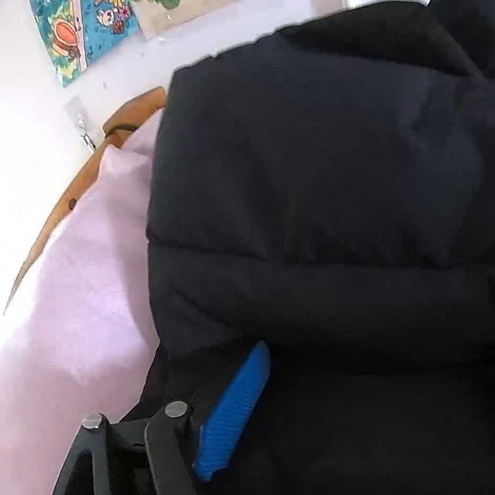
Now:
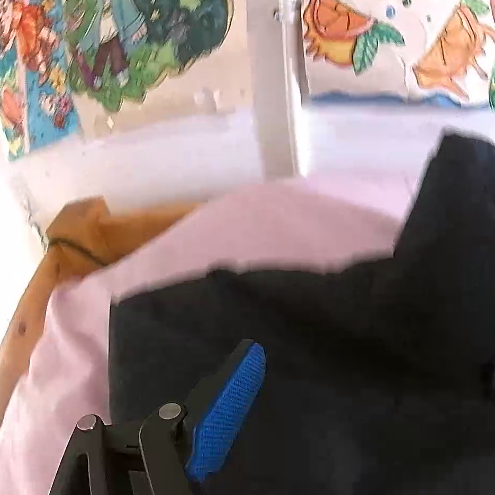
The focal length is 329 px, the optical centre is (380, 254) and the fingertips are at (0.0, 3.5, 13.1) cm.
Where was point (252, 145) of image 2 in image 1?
[307, 12]
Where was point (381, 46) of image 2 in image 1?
out of view
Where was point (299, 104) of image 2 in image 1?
out of view
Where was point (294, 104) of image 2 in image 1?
out of view
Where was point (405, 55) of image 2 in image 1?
out of view
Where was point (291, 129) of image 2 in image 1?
out of view
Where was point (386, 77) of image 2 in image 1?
out of view
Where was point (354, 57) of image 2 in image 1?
out of view
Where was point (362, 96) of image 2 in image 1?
out of view
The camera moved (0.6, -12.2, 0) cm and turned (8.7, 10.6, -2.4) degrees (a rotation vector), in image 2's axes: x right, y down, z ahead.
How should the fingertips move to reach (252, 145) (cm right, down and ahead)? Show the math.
Match in image 1: (307, 12)
Lens distortion: too large to triangulate
Estimated depth ≈ 31.2 cm
Right of the camera ≈ -13.4 cm
Down from the camera ≈ -11.4 cm
From the fingertips = (right, down, depth) − fingertips = (-13.4, -11.4, 31.2) − (0.0, 3.5, 13.1) = (-13.4, -14.9, 18.1) cm
Between the fingers? no
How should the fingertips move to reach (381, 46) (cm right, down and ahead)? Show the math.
Match in image 1: out of view, so can't triangulate
Estimated depth ≈ 26.1 cm
Right of the camera ≈ 0.1 cm
Down from the camera ≈ -19.3 cm
From the fingertips = (right, down, depth) − fingertips = (0.1, -19.3, 26.1) − (0.0, 3.5, 13.1) = (0.1, -22.8, 13.0) cm
Between the fingers? no
